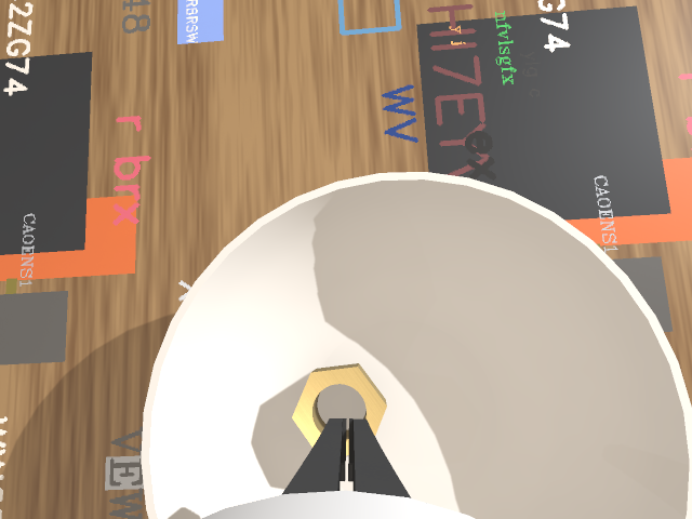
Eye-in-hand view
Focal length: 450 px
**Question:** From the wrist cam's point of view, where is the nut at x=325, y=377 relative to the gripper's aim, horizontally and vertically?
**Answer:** left: 0.009 metres and up: 0.003 metres

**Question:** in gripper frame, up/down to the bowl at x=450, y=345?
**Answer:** up: 0.013 metres

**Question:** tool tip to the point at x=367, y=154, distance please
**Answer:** 0.124 metres

